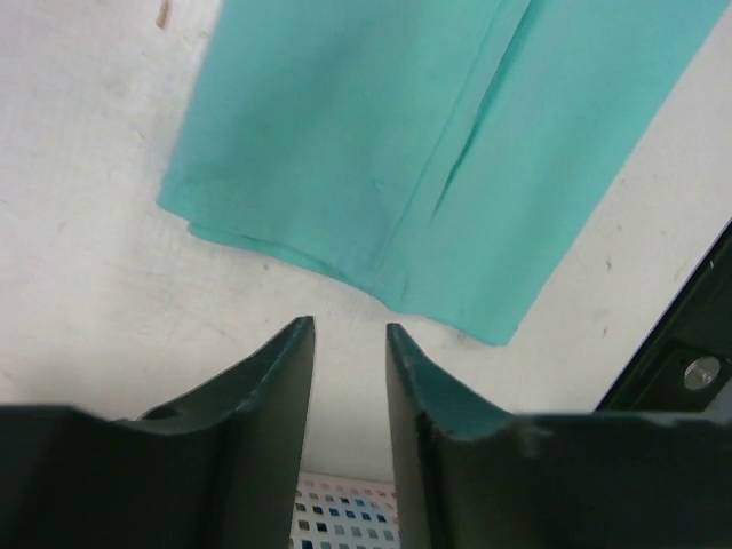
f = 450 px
<question>Distance of the point at (x=460, y=423) from the lens?
Options: 69mm | 152mm</question>
<answer>69mm</answer>
<question>Estimate how far from the lens the point at (x=651, y=248) is.
Options: 145mm | 73mm | 37mm | 287mm</question>
<answer>287mm</answer>
<question>distance from camera to the point at (x=496, y=265)?
Options: 60mm | 127mm | 578mm | 271mm</question>
<answer>271mm</answer>
<question>Looking at this photo, what's the depth of the point at (x=579, y=256)?
Options: 280mm | 140mm | 558mm | 70mm</question>
<answer>280mm</answer>
<question>Could you estimate how far the point at (x=251, y=49) is from the camera?
Options: 199mm | 336mm</question>
<answer>199mm</answer>
